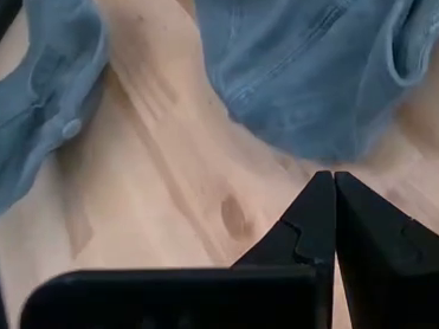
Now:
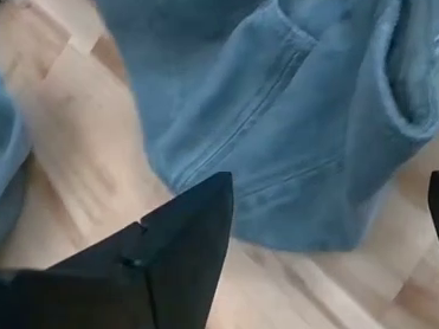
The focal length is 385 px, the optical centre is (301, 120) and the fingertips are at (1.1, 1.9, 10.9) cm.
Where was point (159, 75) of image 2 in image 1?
[222, 12]
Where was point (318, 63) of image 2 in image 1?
[351, 20]
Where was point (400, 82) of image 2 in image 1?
[403, 45]
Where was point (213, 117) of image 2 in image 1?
[263, 52]
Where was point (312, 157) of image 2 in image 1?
[335, 93]
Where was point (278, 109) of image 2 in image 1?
[314, 52]
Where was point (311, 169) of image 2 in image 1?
[332, 101]
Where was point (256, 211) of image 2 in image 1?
[288, 127]
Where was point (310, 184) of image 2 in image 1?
[330, 111]
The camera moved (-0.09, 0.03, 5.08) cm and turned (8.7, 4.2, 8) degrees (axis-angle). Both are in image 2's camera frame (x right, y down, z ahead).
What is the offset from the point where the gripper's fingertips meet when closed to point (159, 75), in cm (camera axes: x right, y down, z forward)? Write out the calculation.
In image 1: (222, 12)
Lens distortion: small
Corrected for the turn = (222, 12) rotated by (-8.7, -4.2, -8) degrees = (185, 85)
Disparity in x = 185 − 159 = 26 px
Pixels from centre = 185 − 301 = -116 px
Depth = (focal length × move right − pixels from centre × move ahead) / disparity = (385 × (-0.09) − (-116) × 5.08) / 26 = (-34.65 − (-589.28)) / 26 = 554.63 / 26 = 21.3 cm
Right of the camera = (x − centre x) × depth / focal length = (159 − 301) × 21.3 / 385 = -7.9 cm
Down from the camera = (y − centre y) × depth / focal length = (75 − 120) × 21.3 / 385 = -2.5 cm
Offset = (right, down, depth) − fingertips = (-7.9, -2.5, 21.3) − (1.1, 1.9, 10.9) = (-9.0, -4.4, 10.4) cm
Is that point where the fingertips would close? no
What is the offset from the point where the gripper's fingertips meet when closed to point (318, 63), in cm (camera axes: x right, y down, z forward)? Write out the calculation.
In image 1: (351, 20)
Lens distortion: small
Corrected for the turn = (351, 20) rotated by (-8.7, -4.2, -8) degrees = (312, 77)
Disparity in y = 77 − 63 = 14 px
Pixels from centre = 77 − 120 = -43 px
Depth = (focal length × move down − pixels from centre × move ahead) / disparity = (385 × 0.03 − (-43) × 5.08) / 14 = (11.55 − (-218.44)) / 14 = 229.99 / 14 = 16.4 cm
Right of the camera = (x − centre x) × depth / focal length = (318 − 301) × 16.4 / 385 = 0.7 cm
Down from the camera = (y − centre y) × depth / focal length = (63 − 120) × 16.4 / 385 = -2.4 cm
Offset = (right, down, depth) − fingertips = (0.7, -2.4, 16.4) − (1.1, 1.9, 10.9) = (-0.4, -4.3, 5.5) cm
Is that point where the fingertips would close? no
